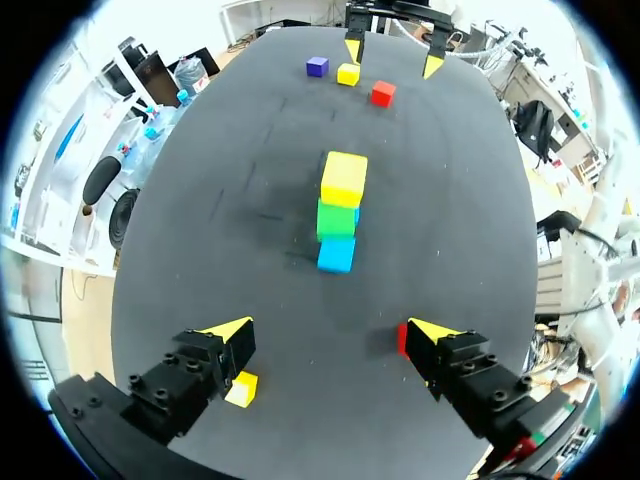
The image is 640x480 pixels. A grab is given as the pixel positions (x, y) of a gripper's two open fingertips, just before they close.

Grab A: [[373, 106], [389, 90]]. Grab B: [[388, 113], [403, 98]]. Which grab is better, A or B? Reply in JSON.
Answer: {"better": "A", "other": "slips"}

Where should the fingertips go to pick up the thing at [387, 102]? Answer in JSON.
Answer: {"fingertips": [[366, 92], [397, 103]]}

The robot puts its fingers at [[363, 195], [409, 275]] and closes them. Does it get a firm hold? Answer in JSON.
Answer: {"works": false, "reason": "finger_hits_object"}

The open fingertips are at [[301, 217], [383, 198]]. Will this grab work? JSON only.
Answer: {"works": true}

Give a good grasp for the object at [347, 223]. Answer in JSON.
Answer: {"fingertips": [[309, 199], [370, 209]]}

